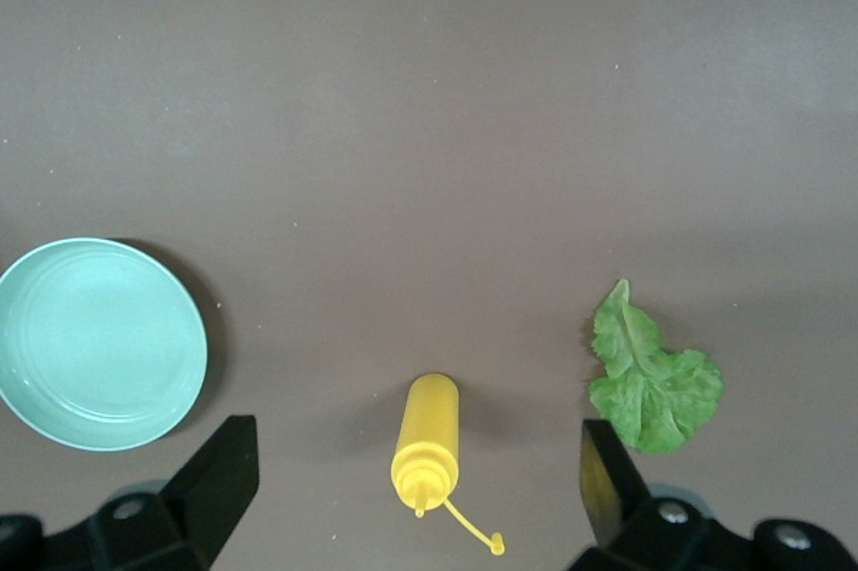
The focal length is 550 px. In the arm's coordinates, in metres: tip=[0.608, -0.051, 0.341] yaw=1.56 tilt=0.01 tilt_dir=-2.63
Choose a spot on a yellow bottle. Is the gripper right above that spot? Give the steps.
Yellow bottle: pixel (423, 470)
Going straight down, the gripper lands at: (447, 257)
Gap right in the picture ≈ -0.016 m
Gap up in the picture ≈ -0.123 m
Picture right, in the arm's axes = (cos(yaw), sin(yaw)) = (cos(1.56), sin(1.56)) = (0.011, 1.000)
Picture up, in the arm's axes = (-sin(yaw), cos(yaw)) = (-1.000, 0.011)
Move = gap right · picture right + gap up · picture up = -0.016 · (0.011, 1.000) + (-0.123) · (-1.000, 0.011) = (0.123, -0.017) m
Target = tip + move = (0.608, -0.051) + (0.123, -0.017) = (0.731, -0.068) m
Distance to move = √(0.123² + (-0.017)²) = 0.124 m
Lined up (within 0.02 m)? 0.124 ≥ 0.02, so no
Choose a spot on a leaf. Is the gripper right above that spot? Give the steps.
Leaf: pixel (658, 393)
Going straight down, the gripper lands at: (447, 257)
Gap right in the picture ≈ 0.194 m
Gap up in the picture ≈ -0.130 m
Picture right, in the arm's axes = (cos(yaw), sin(yaw)) = (cos(1.56), sin(1.56)) = (0.011, 1.000)
Picture up, in the arm's axes = (-sin(yaw), cos(yaw)) = (-1.000, 0.011)
Move = gap right · picture right + gap up · picture up = 0.194 · (0.011, 1.000) + (-0.130) · (-1.000, 0.011) = (0.132, 0.193) m
Target = tip + move = (0.608, -0.051) + (0.132, 0.193) = (0.740, 0.142) m
Distance to move = √(0.132² + 0.193²) = 0.234 m
Lined up (within 0.02 m)? 0.234 ≥ 0.02, so no
